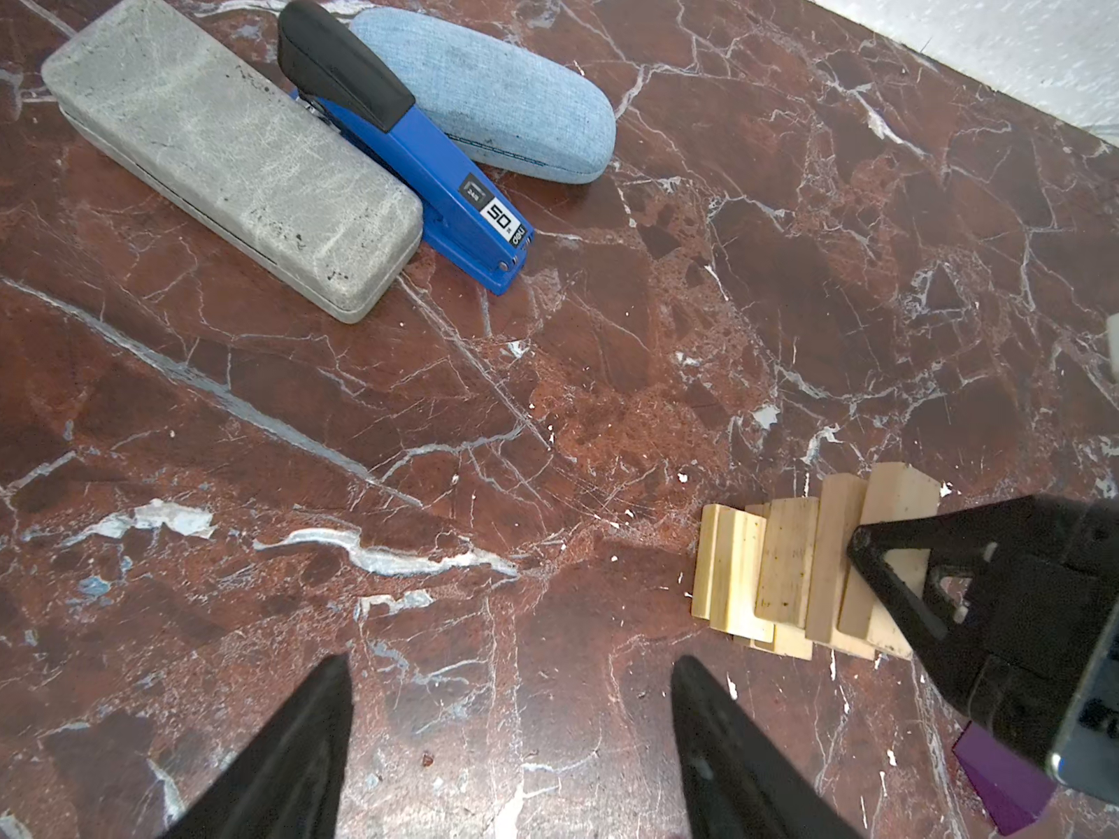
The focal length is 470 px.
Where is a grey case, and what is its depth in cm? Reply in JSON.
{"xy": [172, 106], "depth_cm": 21.4}
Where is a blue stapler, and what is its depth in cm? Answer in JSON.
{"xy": [475, 228], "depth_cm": 24.4}
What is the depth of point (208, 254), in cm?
23.9
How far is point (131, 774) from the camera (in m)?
0.191
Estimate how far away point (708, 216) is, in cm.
33.5
